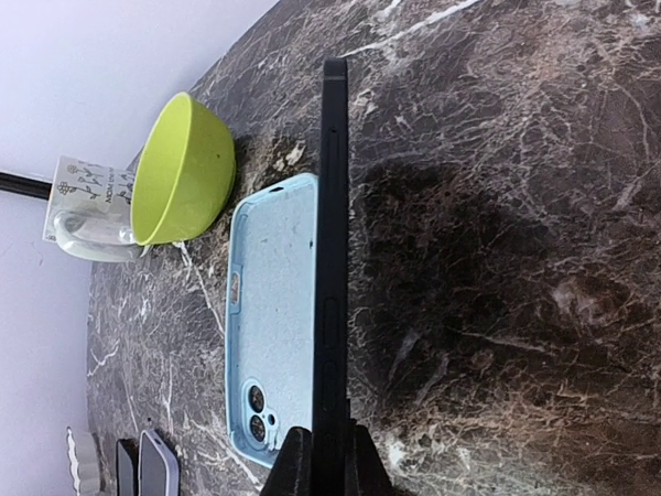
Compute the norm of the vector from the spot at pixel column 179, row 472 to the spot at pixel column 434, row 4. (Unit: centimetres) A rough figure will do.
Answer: 38 cm
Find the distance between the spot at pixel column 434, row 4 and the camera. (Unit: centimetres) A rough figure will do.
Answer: 16 cm
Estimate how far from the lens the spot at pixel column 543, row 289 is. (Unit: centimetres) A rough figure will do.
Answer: 11 cm
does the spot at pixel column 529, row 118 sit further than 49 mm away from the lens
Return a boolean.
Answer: true
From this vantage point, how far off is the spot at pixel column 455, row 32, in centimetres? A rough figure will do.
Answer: 15 cm
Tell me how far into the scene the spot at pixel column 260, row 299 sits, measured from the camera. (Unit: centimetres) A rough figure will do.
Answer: 21 cm
